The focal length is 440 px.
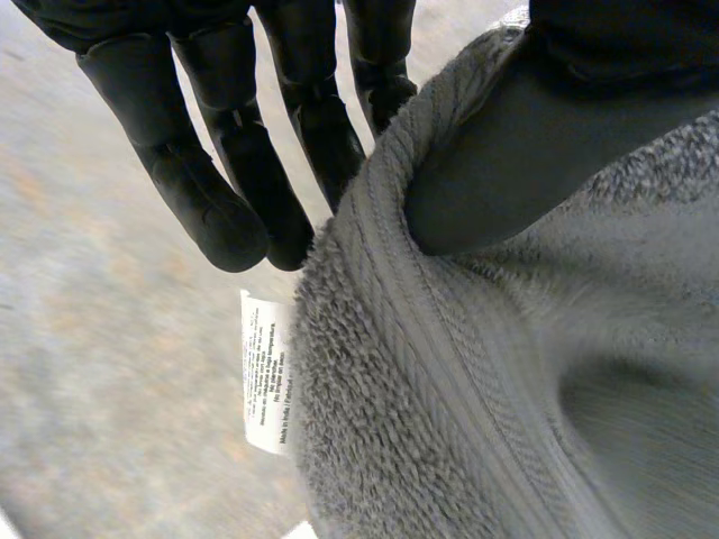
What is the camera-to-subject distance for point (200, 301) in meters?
0.610

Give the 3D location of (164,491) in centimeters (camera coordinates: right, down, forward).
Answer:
(-26.2, 29.2, 58.5)

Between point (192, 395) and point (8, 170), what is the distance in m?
0.373

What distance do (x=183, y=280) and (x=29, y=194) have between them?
0.712ft

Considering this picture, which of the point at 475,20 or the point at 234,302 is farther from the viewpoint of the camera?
the point at 475,20

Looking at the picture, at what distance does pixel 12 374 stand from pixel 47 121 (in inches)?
12.87

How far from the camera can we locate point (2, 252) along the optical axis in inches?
21.65

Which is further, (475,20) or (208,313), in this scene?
(475,20)

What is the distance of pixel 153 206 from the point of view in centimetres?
60.0

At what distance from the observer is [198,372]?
0.604 m

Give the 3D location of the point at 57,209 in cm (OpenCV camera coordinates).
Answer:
(-39.4, -8.3, 56.9)

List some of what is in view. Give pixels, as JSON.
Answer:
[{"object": "white care label", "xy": [266, 372]}]

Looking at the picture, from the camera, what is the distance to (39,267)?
56.0 centimetres

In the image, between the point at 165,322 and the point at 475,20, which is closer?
the point at 165,322

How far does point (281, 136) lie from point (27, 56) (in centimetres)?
33.6

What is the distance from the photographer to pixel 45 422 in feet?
1.811

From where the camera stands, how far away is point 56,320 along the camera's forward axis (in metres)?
0.562

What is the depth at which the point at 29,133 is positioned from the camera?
565 millimetres
